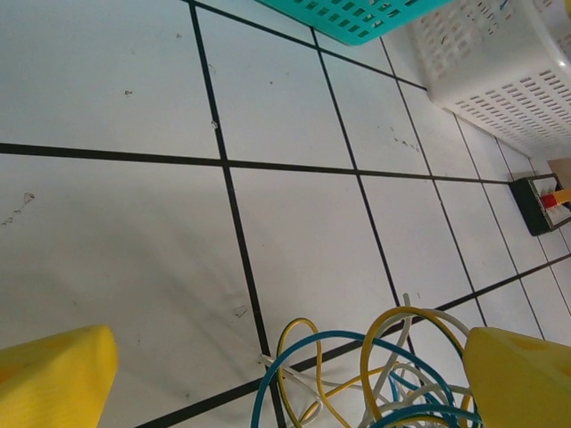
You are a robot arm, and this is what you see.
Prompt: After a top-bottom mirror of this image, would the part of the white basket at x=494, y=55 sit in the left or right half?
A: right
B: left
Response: A

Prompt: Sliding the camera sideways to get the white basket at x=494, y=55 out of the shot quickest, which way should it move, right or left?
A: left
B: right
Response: A

